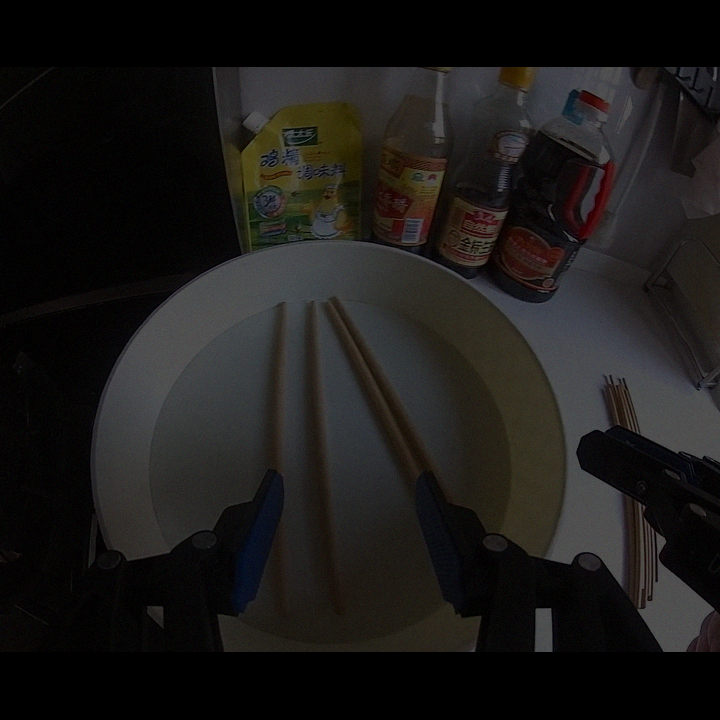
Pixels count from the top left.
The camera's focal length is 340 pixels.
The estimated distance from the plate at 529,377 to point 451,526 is 16 cm.
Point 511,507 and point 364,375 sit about 14 cm from each other.
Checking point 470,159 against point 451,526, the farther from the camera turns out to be point 470,159.
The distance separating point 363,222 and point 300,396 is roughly 23 cm.
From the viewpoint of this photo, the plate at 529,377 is 21 cm away.
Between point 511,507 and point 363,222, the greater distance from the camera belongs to point 363,222.
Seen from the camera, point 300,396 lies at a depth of 23 cm.
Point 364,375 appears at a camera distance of 24 cm.
